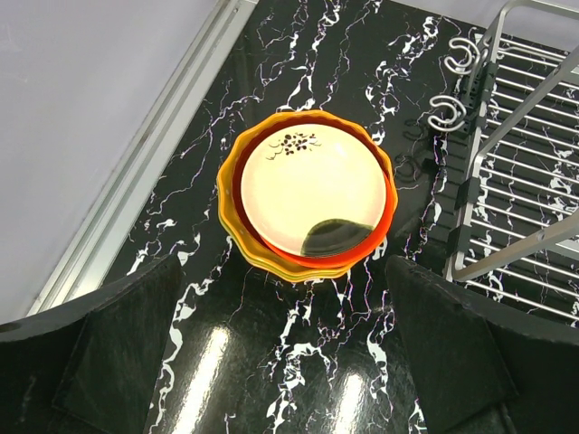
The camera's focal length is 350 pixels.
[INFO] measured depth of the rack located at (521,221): 44.3cm
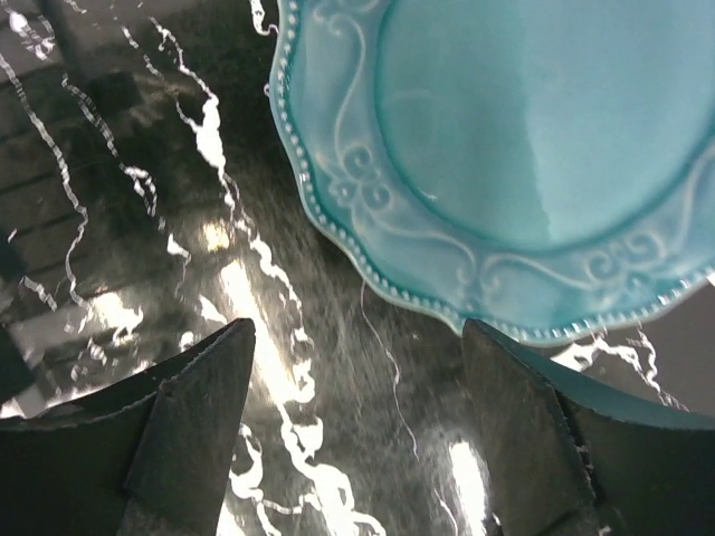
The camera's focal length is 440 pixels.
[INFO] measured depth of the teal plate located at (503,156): 17.7cm
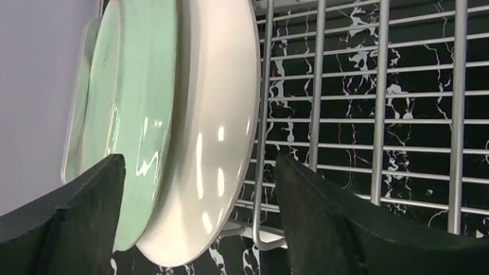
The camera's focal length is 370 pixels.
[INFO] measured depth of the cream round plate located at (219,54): 17.1cm
